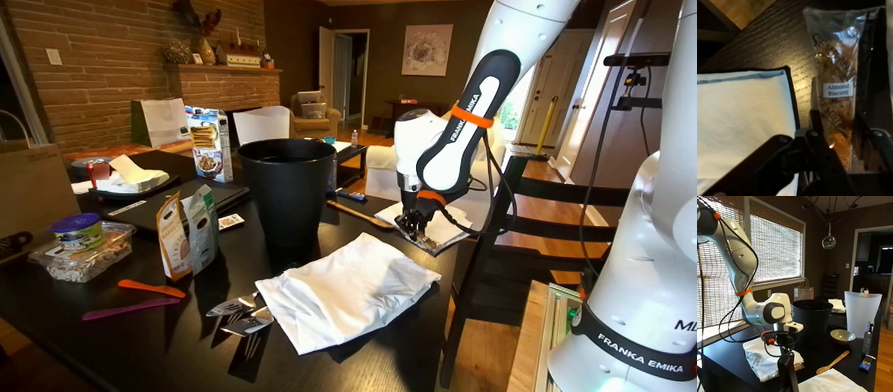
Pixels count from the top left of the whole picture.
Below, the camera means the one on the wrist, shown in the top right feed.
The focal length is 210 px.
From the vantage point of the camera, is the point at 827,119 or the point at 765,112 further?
the point at 765,112

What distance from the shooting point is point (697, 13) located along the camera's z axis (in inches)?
19.90

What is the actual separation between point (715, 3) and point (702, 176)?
1041 mm

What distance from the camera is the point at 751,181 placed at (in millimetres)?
89

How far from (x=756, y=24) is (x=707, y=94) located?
0.098 meters

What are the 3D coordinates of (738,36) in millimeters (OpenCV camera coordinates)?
(-61, -67, 230)

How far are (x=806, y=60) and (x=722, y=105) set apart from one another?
109 millimetres

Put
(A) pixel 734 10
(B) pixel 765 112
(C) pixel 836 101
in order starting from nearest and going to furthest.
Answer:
(C) pixel 836 101 < (B) pixel 765 112 < (A) pixel 734 10

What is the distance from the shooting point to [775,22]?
214mm

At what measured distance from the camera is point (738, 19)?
42.50 inches

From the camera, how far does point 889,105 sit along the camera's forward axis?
0.695 feet

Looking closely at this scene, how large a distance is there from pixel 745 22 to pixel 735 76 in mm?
932

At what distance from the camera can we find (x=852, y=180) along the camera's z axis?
0.296 ft

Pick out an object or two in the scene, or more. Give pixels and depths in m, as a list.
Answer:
- plastic wrapping (836, 68): 0.146 m

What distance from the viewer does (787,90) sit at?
0.742 ft

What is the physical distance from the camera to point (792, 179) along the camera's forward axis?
124 millimetres

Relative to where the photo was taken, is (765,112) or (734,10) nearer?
(765,112)

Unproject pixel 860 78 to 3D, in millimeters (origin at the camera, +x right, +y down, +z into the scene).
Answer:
(65, -20, 210)
